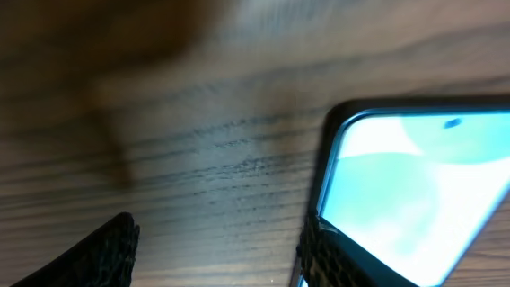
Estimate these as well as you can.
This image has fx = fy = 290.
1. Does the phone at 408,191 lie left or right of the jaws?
right
